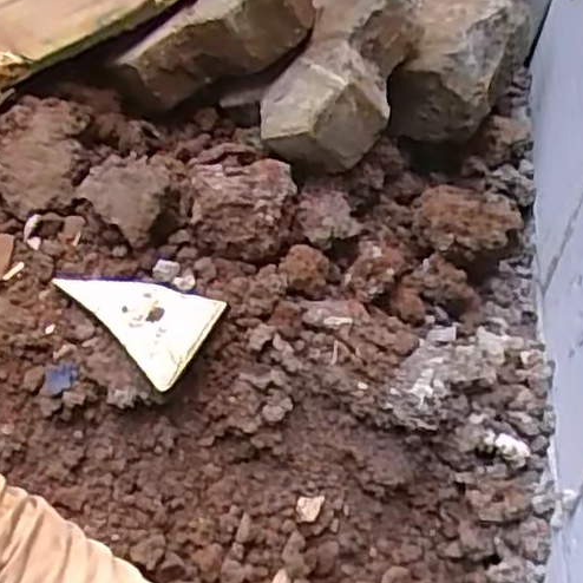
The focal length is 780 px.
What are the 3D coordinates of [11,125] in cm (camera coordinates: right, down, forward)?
(-24.8, -14.7, 67.8)

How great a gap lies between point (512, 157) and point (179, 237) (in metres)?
0.36

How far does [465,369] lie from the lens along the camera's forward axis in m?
0.59

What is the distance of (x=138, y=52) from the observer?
0.72 m

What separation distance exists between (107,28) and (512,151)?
41.6 centimetres

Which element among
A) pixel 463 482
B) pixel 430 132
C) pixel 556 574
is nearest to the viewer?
pixel 556 574

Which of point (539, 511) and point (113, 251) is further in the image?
point (113, 251)

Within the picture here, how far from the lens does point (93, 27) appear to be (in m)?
0.70

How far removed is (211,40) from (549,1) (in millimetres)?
449

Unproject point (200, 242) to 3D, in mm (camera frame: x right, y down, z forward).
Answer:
(-75, -40, 637)

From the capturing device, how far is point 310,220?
64.0cm

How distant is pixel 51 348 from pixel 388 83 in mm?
385

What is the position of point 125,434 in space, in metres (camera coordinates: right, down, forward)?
(-0.127, 0.109, 0.593)

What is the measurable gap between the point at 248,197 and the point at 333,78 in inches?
4.90

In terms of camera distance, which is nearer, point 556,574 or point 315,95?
point 556,574

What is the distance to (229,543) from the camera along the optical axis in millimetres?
583

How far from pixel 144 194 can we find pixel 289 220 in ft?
0.40

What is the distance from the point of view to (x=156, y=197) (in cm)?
61.5

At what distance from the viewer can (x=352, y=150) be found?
668mm

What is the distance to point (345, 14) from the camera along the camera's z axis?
69.2 centimetres

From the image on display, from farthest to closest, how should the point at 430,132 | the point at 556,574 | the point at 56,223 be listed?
the point at 430,132, the point at 56,223, the point at 556,574

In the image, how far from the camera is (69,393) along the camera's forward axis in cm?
57.9

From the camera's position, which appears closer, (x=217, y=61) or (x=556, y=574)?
(x=556, y=574)
